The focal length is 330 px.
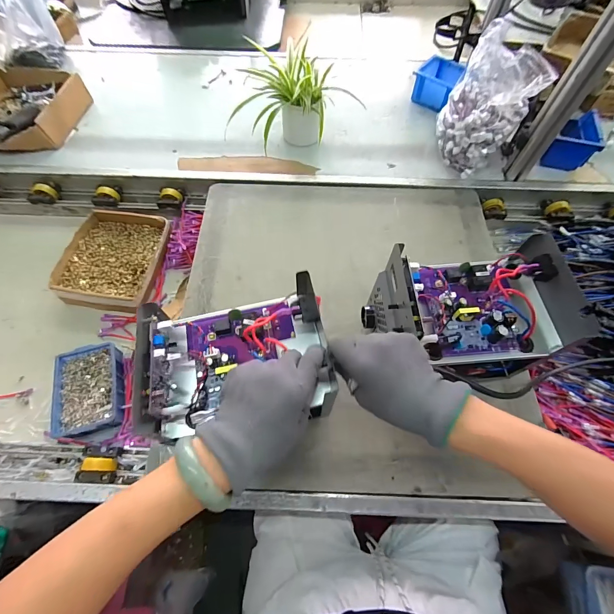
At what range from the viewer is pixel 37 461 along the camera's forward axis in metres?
0.52

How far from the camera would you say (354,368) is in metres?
0.32

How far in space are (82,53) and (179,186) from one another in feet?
1.98

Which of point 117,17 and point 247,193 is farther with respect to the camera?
point 117,17

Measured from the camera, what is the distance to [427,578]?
482 mm

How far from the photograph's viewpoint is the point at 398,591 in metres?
0.42

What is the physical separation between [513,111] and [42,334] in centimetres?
103.9

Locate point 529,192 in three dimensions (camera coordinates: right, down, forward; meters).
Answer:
(0.517, -0.265, 0.761)

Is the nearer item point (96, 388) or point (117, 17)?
point (96, 388)

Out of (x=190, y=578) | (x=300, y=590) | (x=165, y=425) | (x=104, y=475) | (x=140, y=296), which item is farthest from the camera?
(x=190, y=578)

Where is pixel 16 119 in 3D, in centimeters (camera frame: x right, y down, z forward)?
(-66.1, -42.6, 74.5)

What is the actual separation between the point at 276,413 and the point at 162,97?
0.96 metres

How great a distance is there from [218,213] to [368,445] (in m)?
0.53

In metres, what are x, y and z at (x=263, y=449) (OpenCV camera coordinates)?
(-0.037, 0.122, 0.280)

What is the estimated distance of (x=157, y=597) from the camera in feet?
3.10

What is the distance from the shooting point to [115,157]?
0.75 m

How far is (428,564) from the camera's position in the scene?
1.648 ft

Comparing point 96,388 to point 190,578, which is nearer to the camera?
point 96,388

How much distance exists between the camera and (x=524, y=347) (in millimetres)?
431

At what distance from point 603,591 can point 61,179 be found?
4.171 ft

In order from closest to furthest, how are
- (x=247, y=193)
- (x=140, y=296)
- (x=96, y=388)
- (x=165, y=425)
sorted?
(x=165, y=425)
(x=96, y=388)
(x=140, y=296)
(x=247, y=193)

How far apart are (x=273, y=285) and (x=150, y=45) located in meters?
0.95

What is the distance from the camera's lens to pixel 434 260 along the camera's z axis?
63.1cm
